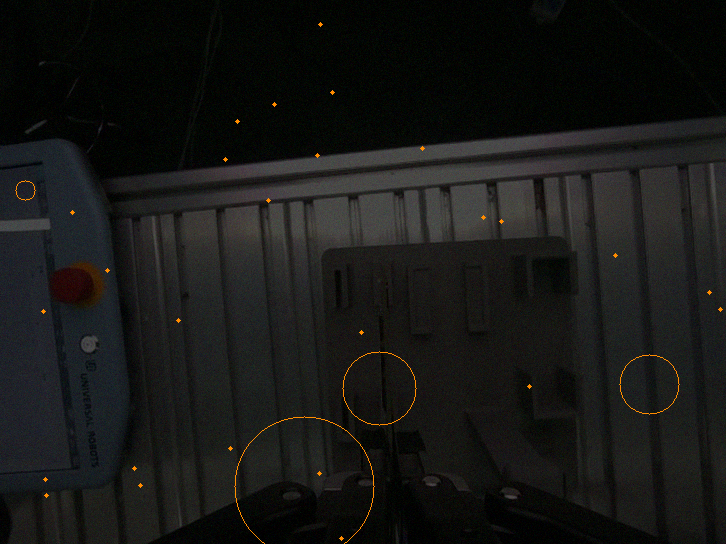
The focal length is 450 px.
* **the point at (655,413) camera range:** 0.376 m
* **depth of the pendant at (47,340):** 0.377 m
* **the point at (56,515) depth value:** 0.415 m
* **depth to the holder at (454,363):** 0.379 m
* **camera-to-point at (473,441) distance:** 0.380 m
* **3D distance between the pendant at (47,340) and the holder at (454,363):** 0.346 m
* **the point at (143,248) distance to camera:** 0.407 m
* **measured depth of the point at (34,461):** 0.382 m
